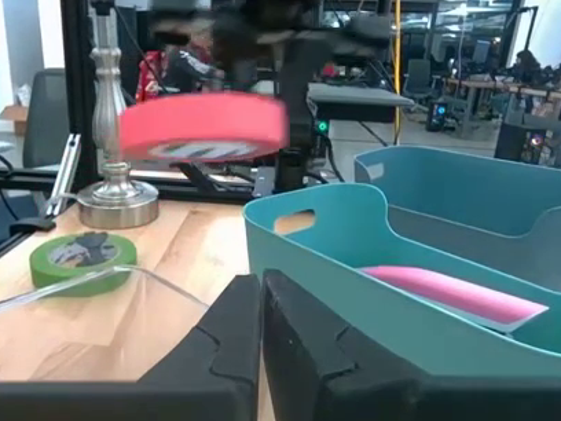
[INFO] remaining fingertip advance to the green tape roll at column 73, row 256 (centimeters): 36
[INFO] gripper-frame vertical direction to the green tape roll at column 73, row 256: down
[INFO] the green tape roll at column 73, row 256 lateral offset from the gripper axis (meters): left: 0.18
